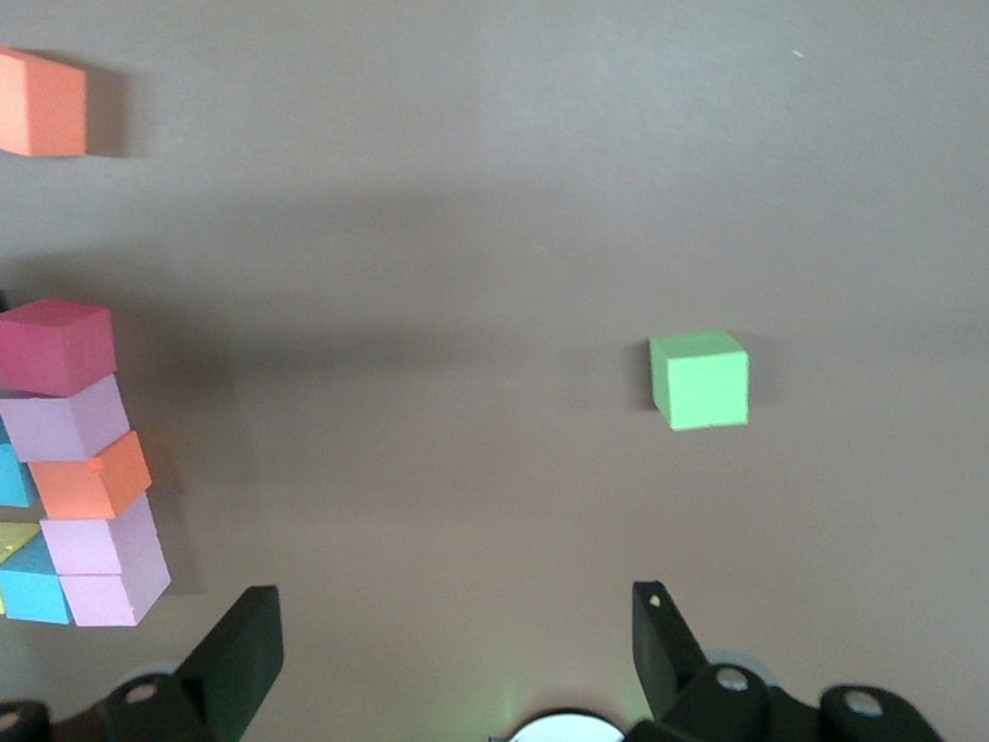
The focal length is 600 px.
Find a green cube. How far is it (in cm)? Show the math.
Pixel: (699, 367)
Edge pixels: (652, 384), (747, 376)
Span in the image = √((747 - 652)² + (384 - 376)²) = 95 px
True span ≈ 7.5 cm
Distance = focal length × true span / span in the image = 600 × 7.5 / 95 = 47.4 cm
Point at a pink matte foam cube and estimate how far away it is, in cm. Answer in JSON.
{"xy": [84, 547], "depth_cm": 54.0}
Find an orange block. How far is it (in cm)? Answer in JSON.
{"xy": [98, 487], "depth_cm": 51.4}
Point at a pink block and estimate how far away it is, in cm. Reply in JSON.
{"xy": [56, 343], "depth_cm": 46.4}
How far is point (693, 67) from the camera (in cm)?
43.1
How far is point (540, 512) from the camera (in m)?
0.57
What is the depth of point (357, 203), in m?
0.48
